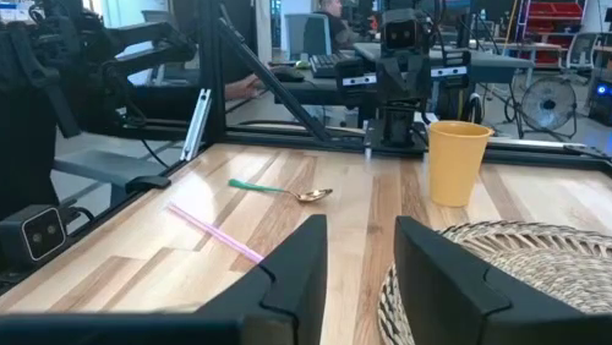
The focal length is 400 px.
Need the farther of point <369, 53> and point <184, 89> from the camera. Point <184, 89>
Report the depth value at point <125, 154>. About 72.2 centimetres
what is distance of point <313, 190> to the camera About 58.9 centimetres
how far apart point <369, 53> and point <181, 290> About 41.6 centimetres
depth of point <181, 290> About 37.6 centimetres
